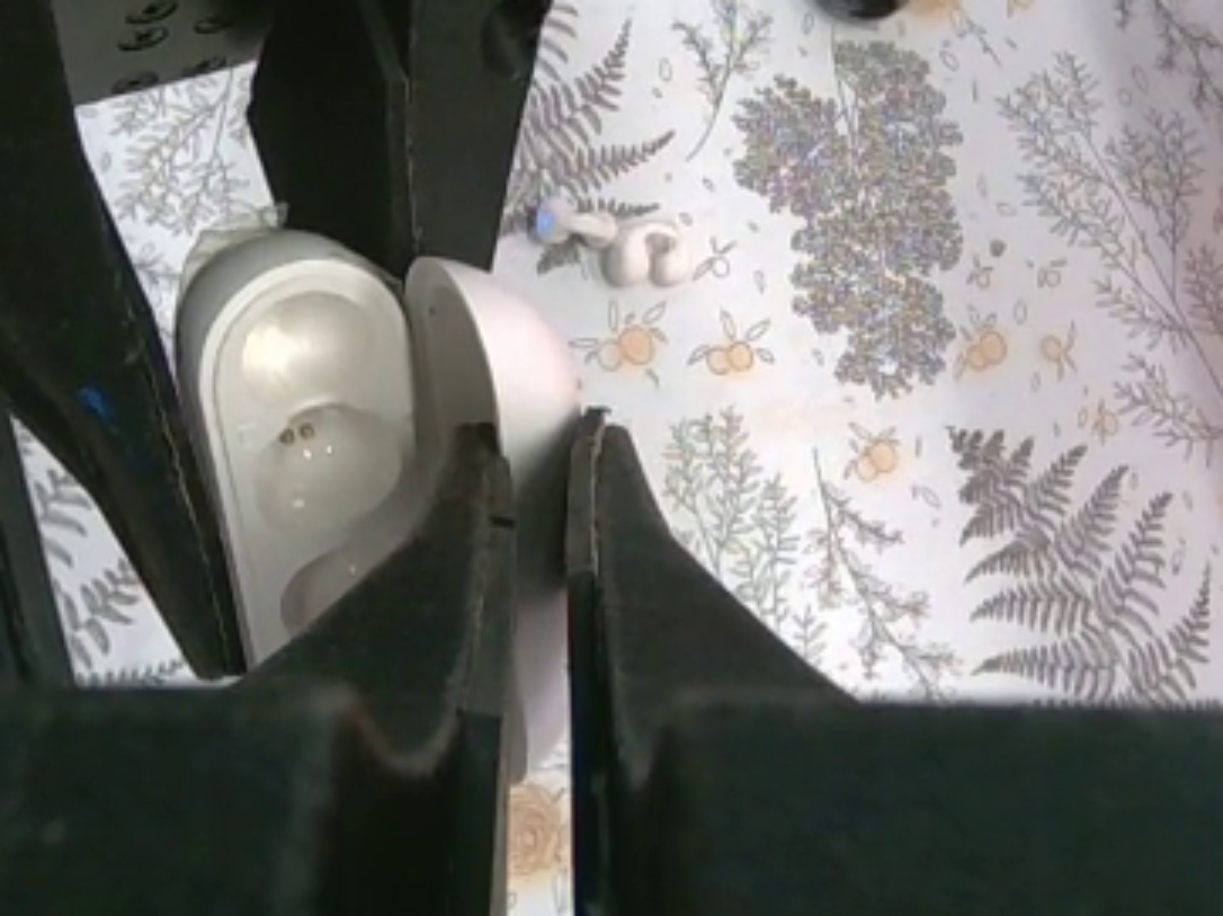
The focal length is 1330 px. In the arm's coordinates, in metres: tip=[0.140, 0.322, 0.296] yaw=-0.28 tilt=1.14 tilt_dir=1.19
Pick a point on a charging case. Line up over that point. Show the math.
Charging case: pixel (326, 383)
Spot straight below the gripper: (374, 564)
Offset right in the image ≈ -0.025 m
Offset up in the image ≈ 0.007 m
Image right, in the arm's axes = (cos(yaw), sin(yaw)) = (cos(-0.28), sin(-0.28)) = (0.961, -0.276)
Image up, in the arm's axes = (-sin(yaw), cos(yaw)) = (0.276, 0.961)
Move = offset right · image right + offset up · image up = -0.025 · (0.961, -0.276) + 0.007 · (0.276, 0.961) = (-0.022, 0.014) m
New position = tip + move = (0.140, 0.322) + (-0.022, 0.014) = (0.118, 0.336) m
Distance to move = √((-0.022)² + 0.014²) = 0.026 m
Lined up before the move (within 0.02 m)? 0.026 ≥ 0.02, so no
